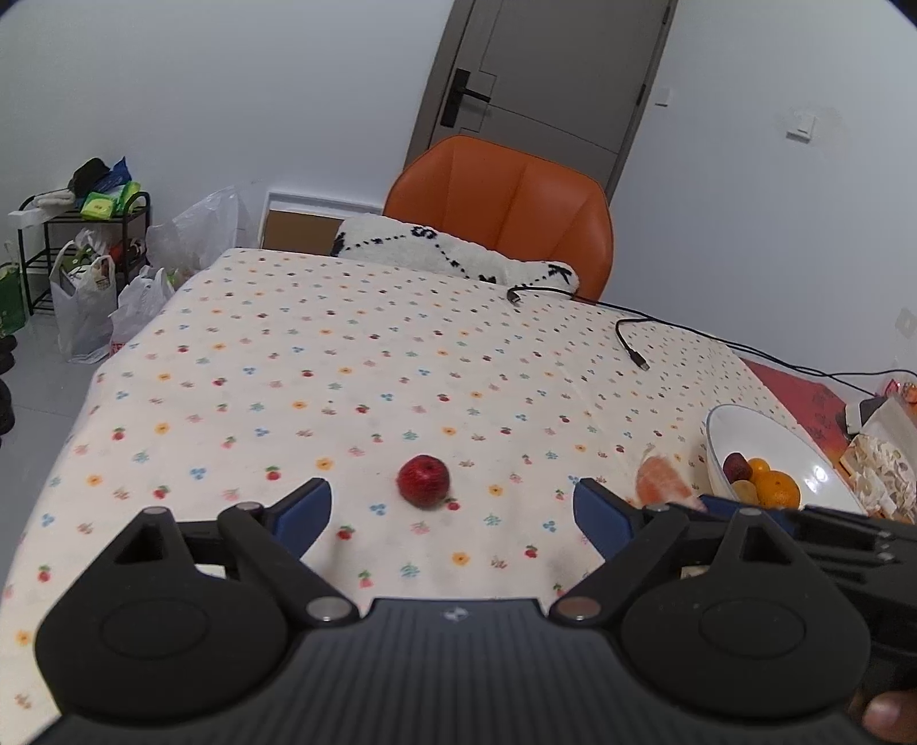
> Jaw opening for the dark red fruit at (424, 474)?
[a] 0.025 m
[b] 0.039 m
a
> closer to camera: the rack or the dark red fruit at (424, 474)?
[a] the dark red fruit
[b] the rack
a
> what is distance of the flowered cloth to the camera
[a] 0.434 m
[b] 0.154 m
[c] 0.258 m
c
